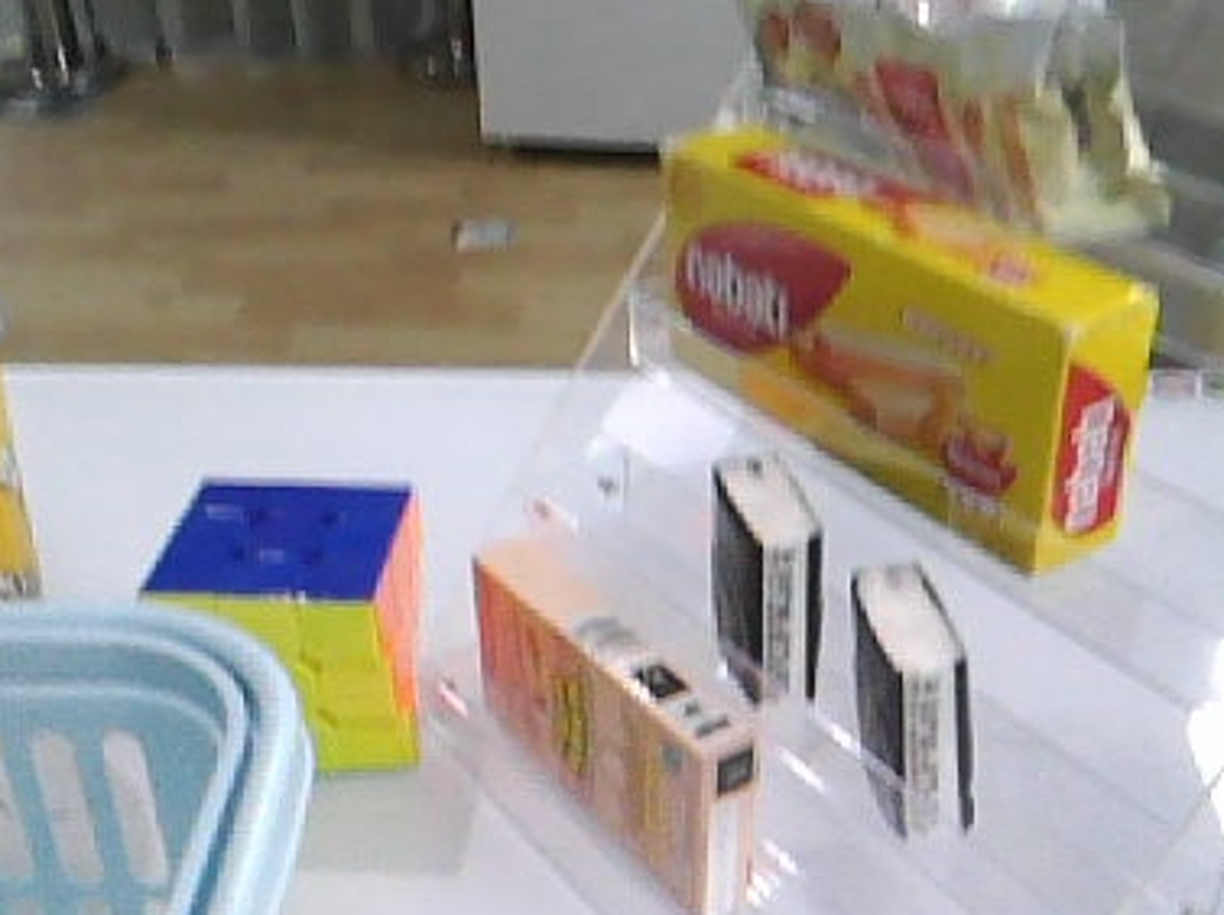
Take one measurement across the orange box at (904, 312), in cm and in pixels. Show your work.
Physical size ≈ 9.0 cm
Edge pixels: (841, 458), (951, 205)
Size in the image = √((951 - 841)² + (458 - 205)²) = 276 px
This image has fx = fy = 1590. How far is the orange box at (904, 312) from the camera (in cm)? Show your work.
Distance from the camera = focal length · physical size / size in the image = 1590 · 9.0 / 276 = 51.8 cm
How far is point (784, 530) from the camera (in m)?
0.520
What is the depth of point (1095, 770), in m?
0.638
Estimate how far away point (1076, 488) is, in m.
0.481
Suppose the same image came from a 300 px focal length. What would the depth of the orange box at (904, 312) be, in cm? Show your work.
Distance from the camera = focal length · physical size / size in the image = 300 · 9.0 / 276 = 9.8 cm
